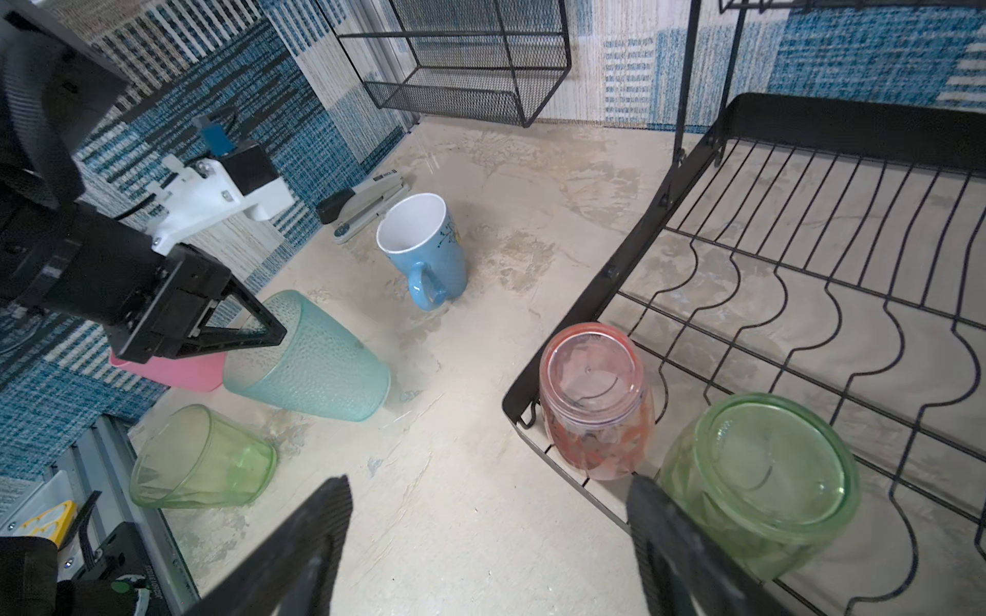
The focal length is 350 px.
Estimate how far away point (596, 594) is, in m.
0.247
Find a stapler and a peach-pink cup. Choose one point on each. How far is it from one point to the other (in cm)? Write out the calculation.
Stapler: pixel (362, 205), depth ~ 57.0 cm
Peach-pink cup: pixel (591, 395), depth ~ 21.1 cm
Offset in the image plane ~ 33.7 cm
Depth offset = 57.0 - 21.1 = 35.9 cm
Total distance = sqrt(offset in the image plane**2 + depth offset**2) = sqrt(33.7**2 + 35.9**2) = 49.2 cm
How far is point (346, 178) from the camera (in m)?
0.724
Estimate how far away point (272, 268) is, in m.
0.662
